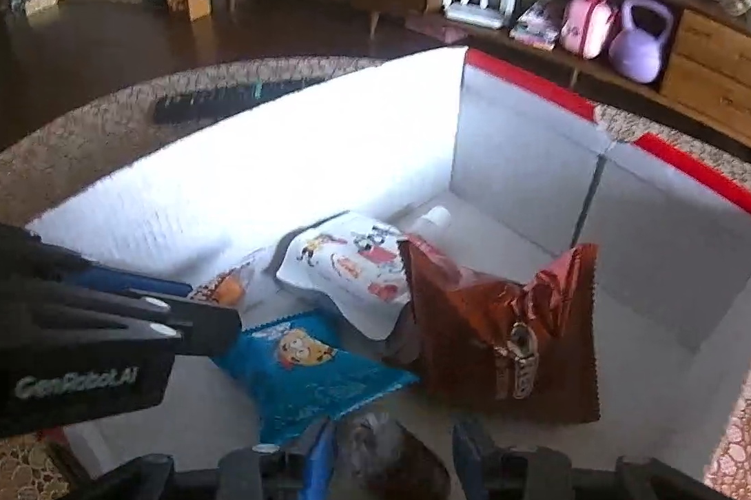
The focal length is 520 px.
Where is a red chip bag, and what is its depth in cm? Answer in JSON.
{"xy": [508, 348], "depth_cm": 19.6}
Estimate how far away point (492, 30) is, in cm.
147.9
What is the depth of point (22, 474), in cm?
19.0
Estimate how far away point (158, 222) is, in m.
0.195
